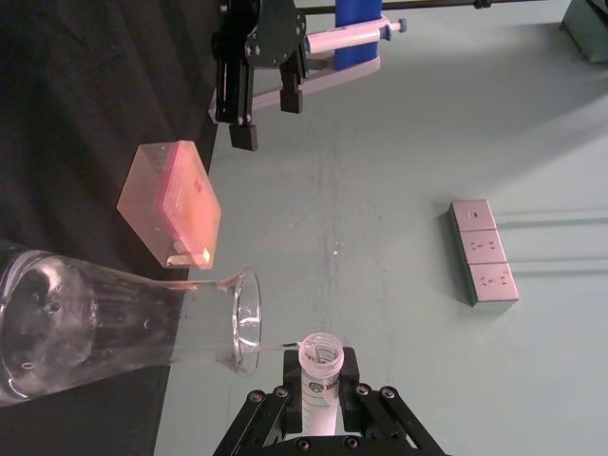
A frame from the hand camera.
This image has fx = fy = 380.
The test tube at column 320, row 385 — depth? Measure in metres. 0.145 m.
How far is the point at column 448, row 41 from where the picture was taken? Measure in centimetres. 123.2 cm.
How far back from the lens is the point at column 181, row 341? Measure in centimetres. 14.2 cm.
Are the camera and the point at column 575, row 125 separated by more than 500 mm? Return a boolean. True
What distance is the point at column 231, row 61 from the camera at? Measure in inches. 9.2 in.
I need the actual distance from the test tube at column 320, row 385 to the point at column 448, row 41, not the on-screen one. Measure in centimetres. 137.0 cm.
